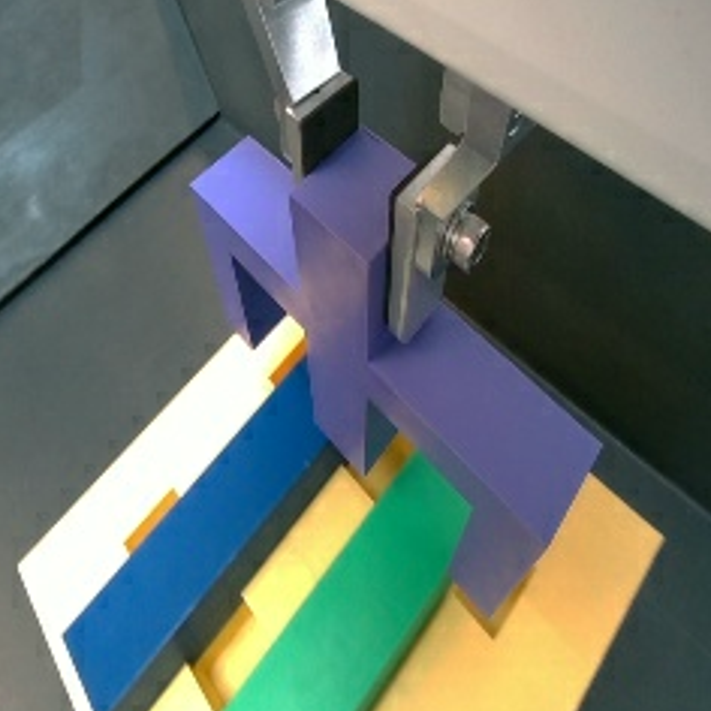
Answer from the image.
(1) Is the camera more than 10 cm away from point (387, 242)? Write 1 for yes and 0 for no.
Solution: 1
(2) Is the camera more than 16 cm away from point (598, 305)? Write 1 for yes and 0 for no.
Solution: 1
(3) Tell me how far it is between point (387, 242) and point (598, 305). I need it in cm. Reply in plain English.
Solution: A string stretched from point (387, 242) to point (598, 305) would measure 19.6 cm.
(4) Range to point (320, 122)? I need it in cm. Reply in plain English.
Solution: From where the picture was taken, point (320, 122) is about 13.7 cm away.
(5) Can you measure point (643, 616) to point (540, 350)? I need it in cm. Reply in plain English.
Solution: Taking depth into account, point (643, 616) and point (540, 350) are 12.7 cm apart.
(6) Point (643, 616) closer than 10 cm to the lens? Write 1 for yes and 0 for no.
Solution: 0
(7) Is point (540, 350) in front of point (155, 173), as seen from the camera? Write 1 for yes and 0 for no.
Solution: 1
